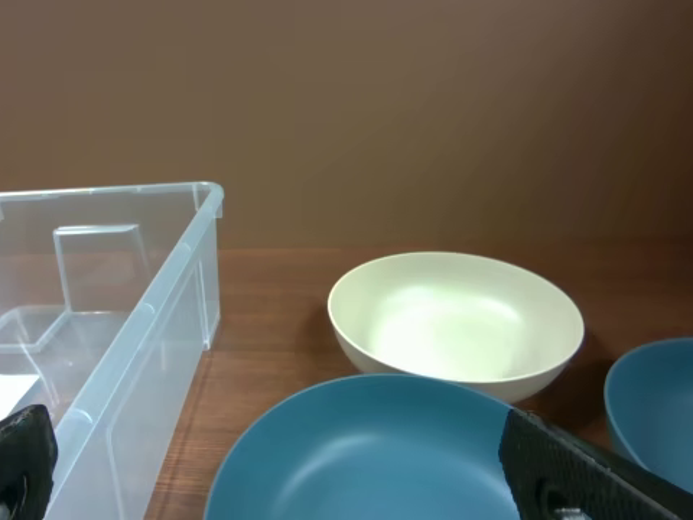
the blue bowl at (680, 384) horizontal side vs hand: Right.
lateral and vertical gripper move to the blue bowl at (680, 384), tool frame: Right: 27.3 centimeters, then down: 14.4 centimeters.
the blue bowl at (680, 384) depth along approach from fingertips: 19.0 centimeters.
